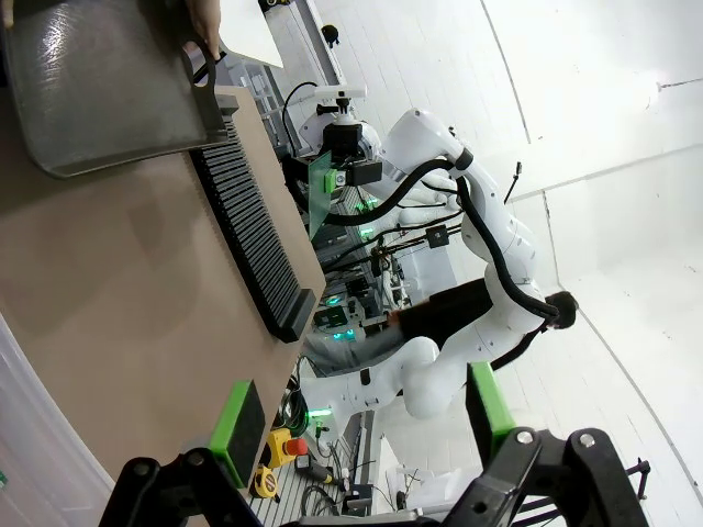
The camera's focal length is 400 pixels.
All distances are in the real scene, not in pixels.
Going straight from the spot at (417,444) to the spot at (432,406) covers 2.839m.
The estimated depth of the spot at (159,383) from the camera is 0.412m.
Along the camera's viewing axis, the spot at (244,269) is 0.683m out.
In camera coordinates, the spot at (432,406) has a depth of 0.966m.
